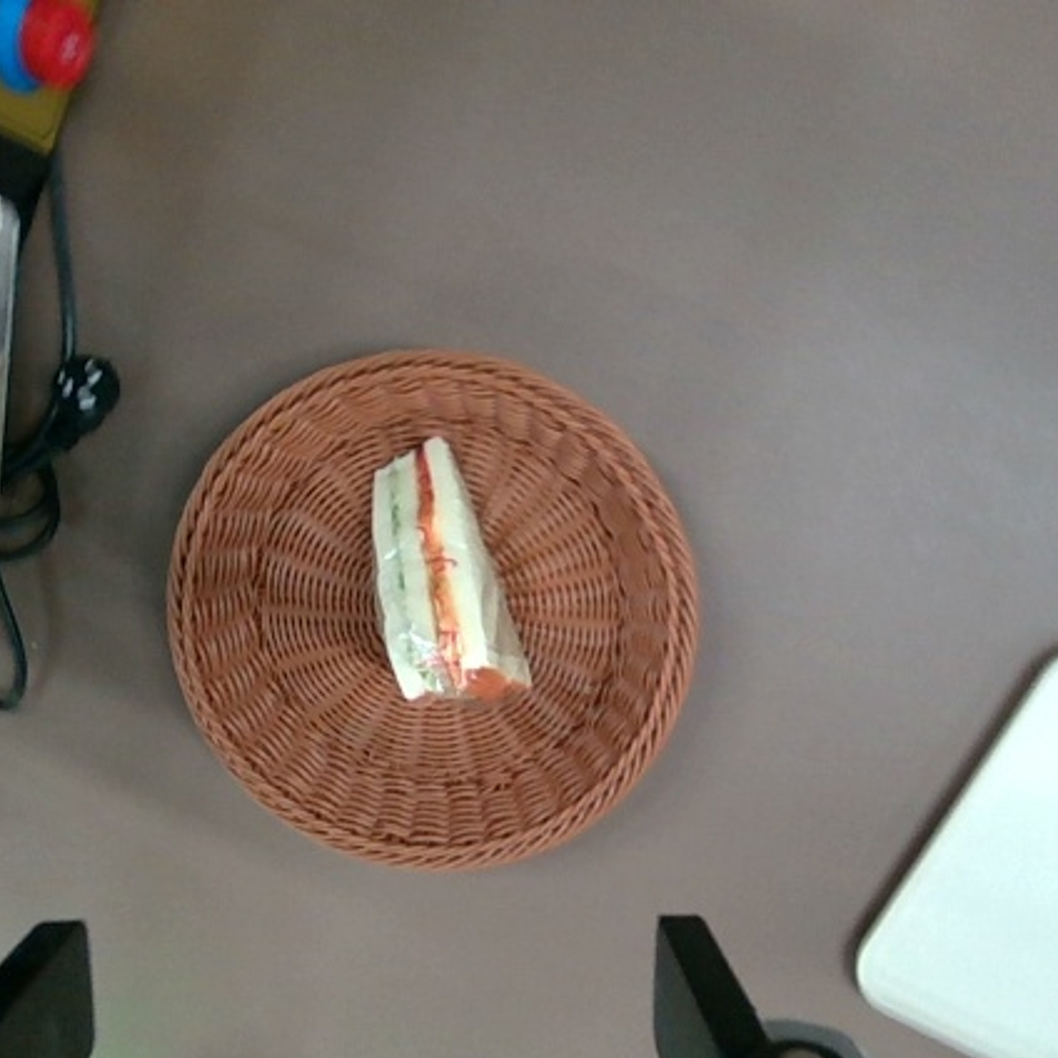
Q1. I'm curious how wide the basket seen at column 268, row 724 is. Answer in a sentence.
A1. The breadth of the basket seen at column 268, row 724 is about 0.293 m.

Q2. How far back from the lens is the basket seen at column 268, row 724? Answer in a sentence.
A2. The camera is separated from the basket seen at column 268, row 724 by 0.582 m.

